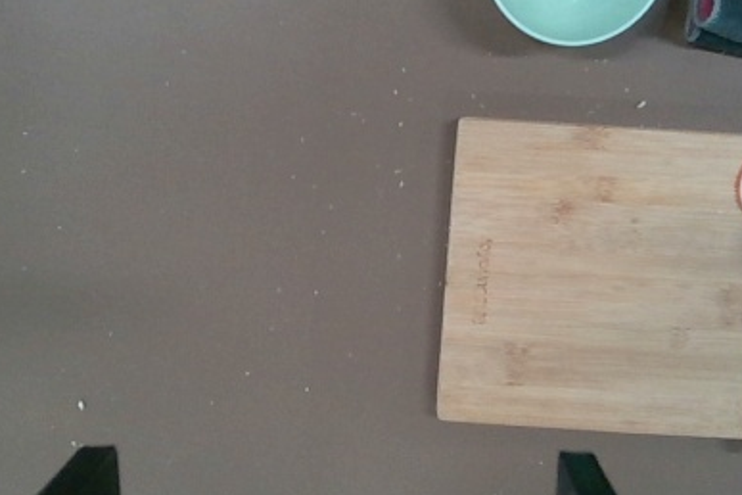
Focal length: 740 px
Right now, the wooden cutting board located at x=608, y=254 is 16.6 inches from the gripper tips.
